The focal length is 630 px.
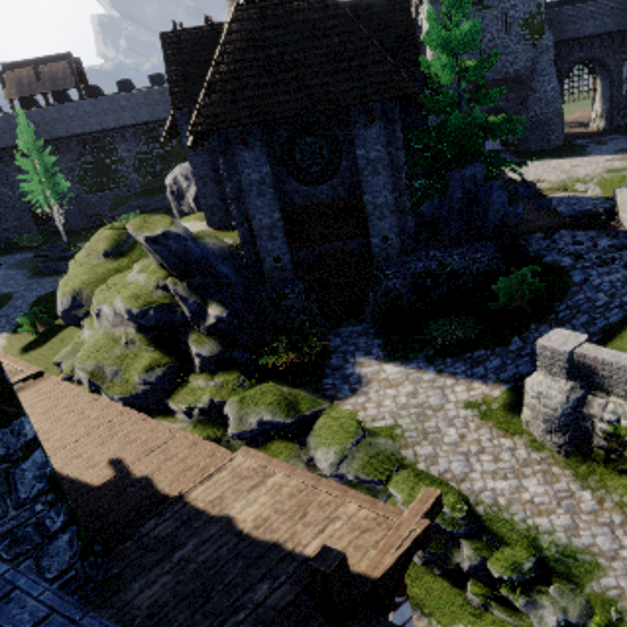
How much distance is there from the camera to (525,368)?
59.6 ft

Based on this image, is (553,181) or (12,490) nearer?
(12,490)

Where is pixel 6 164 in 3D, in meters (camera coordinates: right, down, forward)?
(-27.11, -13.05, 60.93)

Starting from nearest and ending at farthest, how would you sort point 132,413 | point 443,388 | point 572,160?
point 132,413 → point 443,388 → point 572,160

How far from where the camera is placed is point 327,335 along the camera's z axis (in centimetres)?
2270

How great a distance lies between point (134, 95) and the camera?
192ft

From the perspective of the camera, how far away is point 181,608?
8305 millimetres

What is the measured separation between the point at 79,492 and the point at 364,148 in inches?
546

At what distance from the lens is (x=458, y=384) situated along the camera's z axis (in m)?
18.8

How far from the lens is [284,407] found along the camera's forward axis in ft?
61.9

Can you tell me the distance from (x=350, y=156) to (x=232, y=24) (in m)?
5.31

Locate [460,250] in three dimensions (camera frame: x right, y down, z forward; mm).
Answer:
(5298, -2166, 22143)

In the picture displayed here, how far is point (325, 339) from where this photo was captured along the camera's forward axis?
2242cm

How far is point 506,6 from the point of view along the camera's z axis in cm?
5380

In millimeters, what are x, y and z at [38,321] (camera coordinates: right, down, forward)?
(-14942, 617, 36406)

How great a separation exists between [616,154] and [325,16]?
37.9 meters

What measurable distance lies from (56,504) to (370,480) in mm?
9316

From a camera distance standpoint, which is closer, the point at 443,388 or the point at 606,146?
the point at 443,388

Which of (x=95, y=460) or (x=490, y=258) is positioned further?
(x=490, y=258)

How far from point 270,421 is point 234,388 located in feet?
6.73

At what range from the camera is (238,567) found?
28.8ft

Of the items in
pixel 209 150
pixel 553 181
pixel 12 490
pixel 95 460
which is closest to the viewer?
pixel 12 490

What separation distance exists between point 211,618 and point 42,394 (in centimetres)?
946
